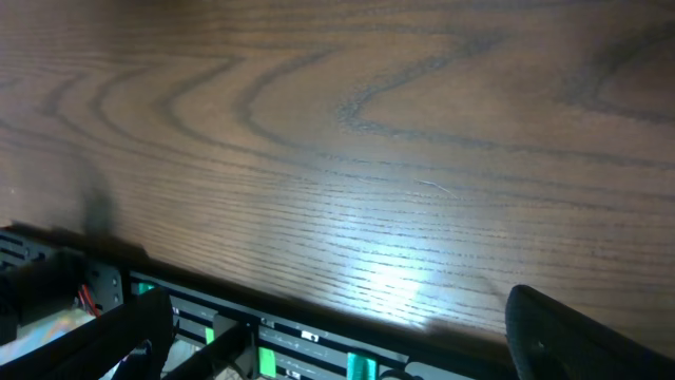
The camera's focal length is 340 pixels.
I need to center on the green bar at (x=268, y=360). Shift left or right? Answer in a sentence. To line up with the green bar at (x=268, y=360), the gripper must shift left.
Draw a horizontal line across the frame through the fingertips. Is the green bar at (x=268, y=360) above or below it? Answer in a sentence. The green bar at (x=268, y=360) appears below the fingertips in the frame.
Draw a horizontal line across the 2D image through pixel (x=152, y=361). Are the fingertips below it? No.
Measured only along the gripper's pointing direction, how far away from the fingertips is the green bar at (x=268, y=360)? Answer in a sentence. The forward distance from the fingertips along the tool axis to the green bar at (x=268, y=360) is 0.135 m.
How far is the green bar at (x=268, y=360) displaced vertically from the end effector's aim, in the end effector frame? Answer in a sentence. In the gripper's frame, the green bar at (x=268, y=360) sits relative to its pointing line, up or down, at 0.188 m down.
